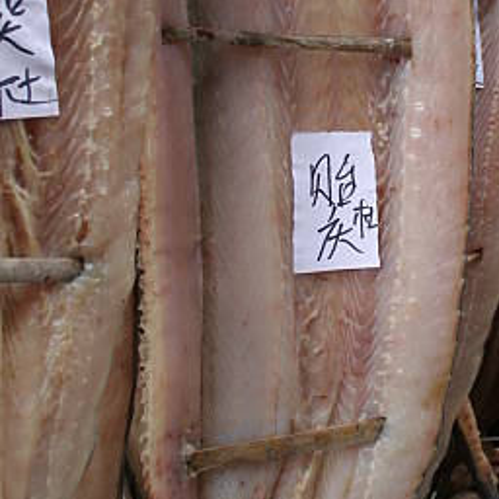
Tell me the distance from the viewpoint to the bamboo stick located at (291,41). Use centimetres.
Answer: 154.1 cm
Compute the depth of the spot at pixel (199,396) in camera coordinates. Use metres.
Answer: 1.515 m
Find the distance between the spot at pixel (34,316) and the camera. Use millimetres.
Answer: 1365 mm
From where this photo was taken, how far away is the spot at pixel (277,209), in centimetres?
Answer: 155.8 cm
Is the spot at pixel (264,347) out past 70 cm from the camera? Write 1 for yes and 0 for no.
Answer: 1
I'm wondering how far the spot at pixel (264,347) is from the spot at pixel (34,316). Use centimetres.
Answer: 28.6 cm
